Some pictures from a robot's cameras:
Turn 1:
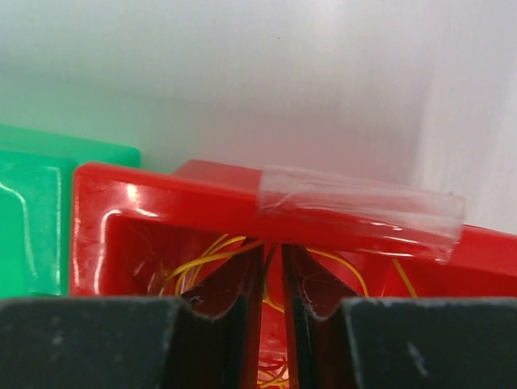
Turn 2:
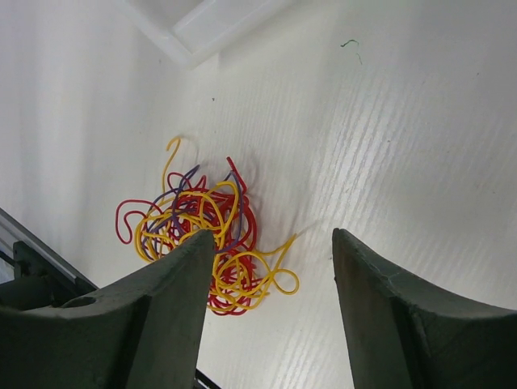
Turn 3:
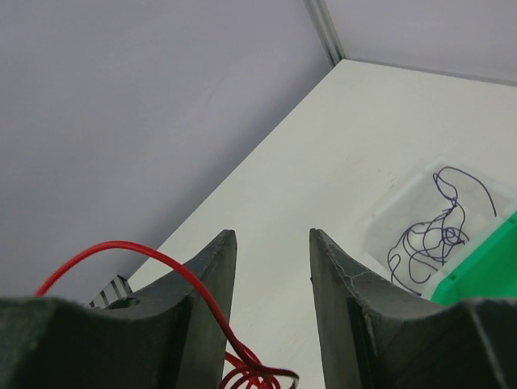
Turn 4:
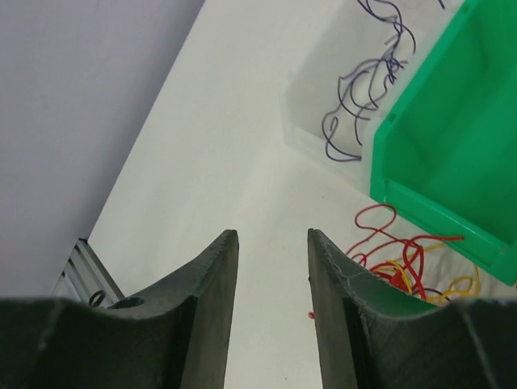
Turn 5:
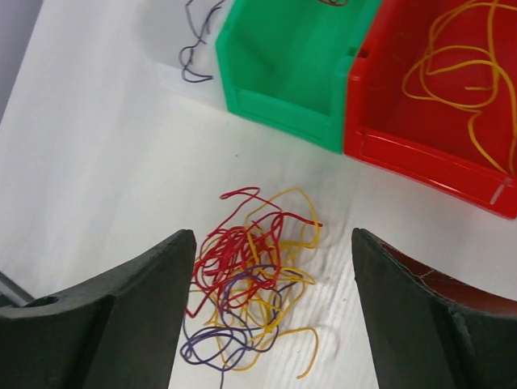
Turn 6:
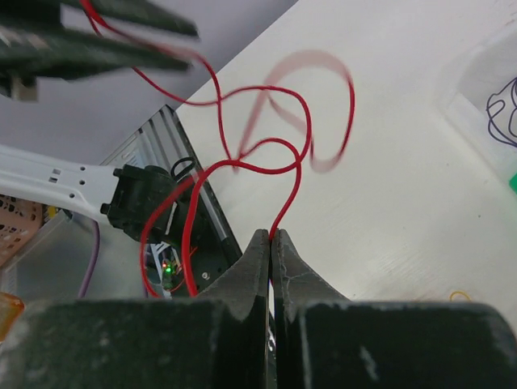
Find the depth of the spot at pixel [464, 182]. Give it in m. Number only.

0.366

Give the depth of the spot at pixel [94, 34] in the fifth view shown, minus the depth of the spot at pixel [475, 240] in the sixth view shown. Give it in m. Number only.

0.186

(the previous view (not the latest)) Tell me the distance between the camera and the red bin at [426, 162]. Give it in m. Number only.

0.221

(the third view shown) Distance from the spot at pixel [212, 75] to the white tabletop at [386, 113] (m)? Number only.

0.354

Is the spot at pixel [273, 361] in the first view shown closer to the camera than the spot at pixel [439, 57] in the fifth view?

Yes.

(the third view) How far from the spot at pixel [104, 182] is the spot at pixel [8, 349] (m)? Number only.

0.699

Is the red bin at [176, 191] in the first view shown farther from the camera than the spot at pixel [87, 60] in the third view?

No.

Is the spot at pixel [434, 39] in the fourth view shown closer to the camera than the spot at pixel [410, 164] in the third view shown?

Yes.

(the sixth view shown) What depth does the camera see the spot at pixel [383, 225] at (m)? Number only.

0.393

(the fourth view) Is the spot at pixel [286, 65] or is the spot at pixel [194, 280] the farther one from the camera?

spot at pixel [286, 65]

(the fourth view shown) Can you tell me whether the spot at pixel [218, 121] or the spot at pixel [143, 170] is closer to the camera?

spot at pixel [218, 121]

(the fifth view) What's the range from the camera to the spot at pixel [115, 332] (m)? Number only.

0.078

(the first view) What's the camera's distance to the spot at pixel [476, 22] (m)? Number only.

0.137

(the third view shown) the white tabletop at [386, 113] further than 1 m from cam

No.

